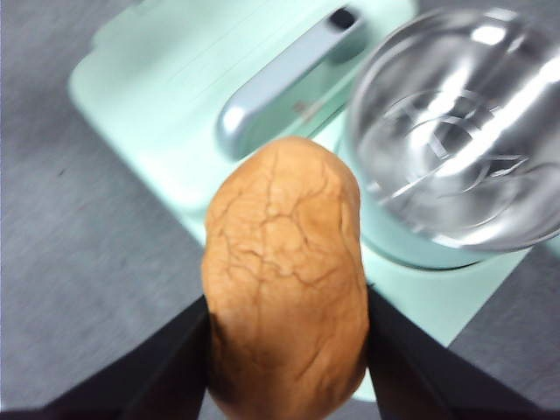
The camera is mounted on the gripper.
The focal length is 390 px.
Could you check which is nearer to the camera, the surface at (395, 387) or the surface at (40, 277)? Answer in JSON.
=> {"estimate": "surface at (395, 387)"}
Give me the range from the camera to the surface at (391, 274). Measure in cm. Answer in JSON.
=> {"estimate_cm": 29.5}
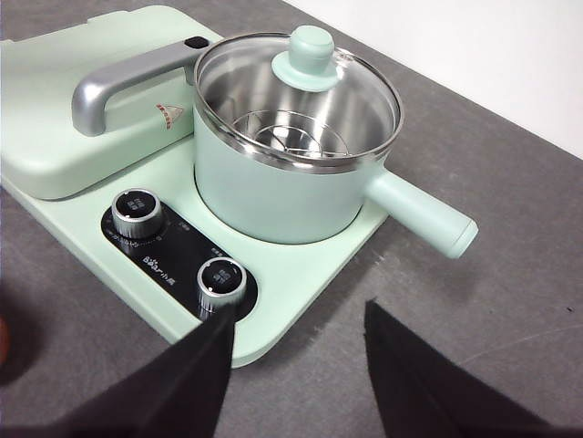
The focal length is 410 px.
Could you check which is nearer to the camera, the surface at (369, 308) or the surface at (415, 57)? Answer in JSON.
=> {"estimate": "surface at (369, 308)"}
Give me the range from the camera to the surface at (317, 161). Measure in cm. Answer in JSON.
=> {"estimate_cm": 26.1}
